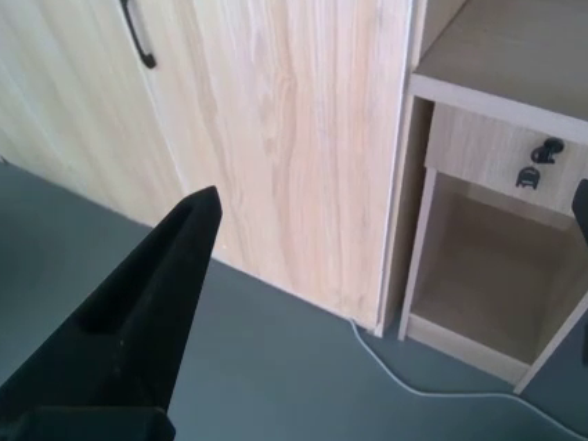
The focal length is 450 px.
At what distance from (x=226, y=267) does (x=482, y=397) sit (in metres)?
0.695

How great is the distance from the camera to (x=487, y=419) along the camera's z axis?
929 millimetres

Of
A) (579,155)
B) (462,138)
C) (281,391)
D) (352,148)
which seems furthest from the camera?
(281,391)

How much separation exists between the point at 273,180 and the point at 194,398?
0.542 m

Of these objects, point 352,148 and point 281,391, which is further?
point 281,391

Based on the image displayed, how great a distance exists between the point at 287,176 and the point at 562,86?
43.2cm

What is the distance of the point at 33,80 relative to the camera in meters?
0.999

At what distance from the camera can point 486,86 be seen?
0.491 meters

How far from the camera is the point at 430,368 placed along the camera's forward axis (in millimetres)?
1004

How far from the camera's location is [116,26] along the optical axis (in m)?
0.736

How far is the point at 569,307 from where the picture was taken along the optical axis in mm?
714

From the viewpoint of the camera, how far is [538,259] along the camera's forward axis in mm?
991

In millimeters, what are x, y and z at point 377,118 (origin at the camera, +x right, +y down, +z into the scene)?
(110, -133, 589)

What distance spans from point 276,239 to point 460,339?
1.441ft

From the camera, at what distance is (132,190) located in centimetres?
112.3

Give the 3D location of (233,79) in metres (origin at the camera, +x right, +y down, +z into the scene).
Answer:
(-0.085, -0.204, 0.678)

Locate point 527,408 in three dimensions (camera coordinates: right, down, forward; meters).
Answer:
(0.507, 0.409, 0.933)

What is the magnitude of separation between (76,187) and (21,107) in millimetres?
244

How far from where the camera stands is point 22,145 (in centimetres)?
127.7

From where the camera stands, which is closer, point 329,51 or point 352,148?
point 329,51

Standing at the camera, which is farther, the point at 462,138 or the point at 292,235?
the point at 292,235

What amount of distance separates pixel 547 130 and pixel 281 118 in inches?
14.43

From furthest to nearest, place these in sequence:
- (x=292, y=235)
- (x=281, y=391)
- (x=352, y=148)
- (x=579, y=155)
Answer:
(x=281, y=391) > (x=292, y=235) > (x=352, y=148) > (x=579, y=155)
